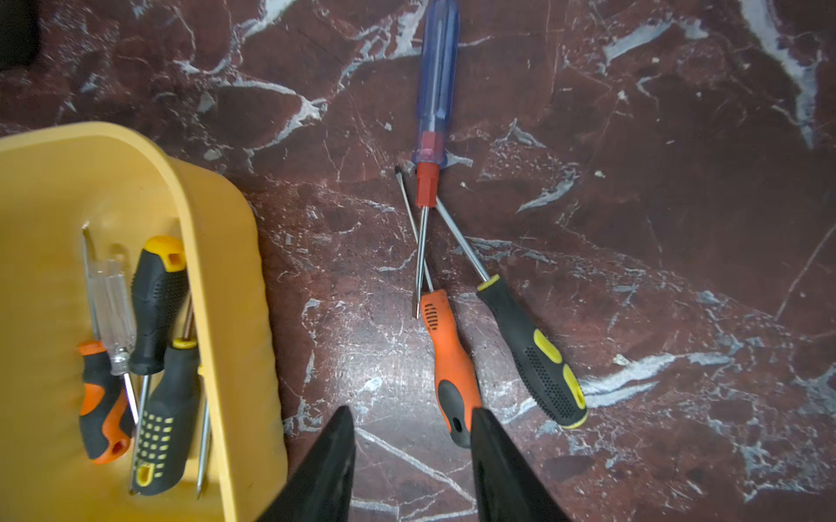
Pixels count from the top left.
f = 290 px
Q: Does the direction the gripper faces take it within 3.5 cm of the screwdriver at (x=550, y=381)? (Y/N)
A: N
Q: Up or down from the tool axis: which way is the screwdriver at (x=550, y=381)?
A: You'd move down.
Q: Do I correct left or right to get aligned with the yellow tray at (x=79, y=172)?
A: left
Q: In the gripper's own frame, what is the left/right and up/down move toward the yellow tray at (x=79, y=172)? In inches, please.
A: You'd move 7.8 in left and 2.0 in up.
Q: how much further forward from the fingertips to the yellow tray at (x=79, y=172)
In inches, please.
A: Around 4.4 in to go.
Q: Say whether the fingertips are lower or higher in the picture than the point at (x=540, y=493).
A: The fingertips are higher in the picture.
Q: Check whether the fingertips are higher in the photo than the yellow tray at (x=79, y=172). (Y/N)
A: N.
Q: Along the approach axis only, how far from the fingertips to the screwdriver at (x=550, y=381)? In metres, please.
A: Estimated 0.048 m.
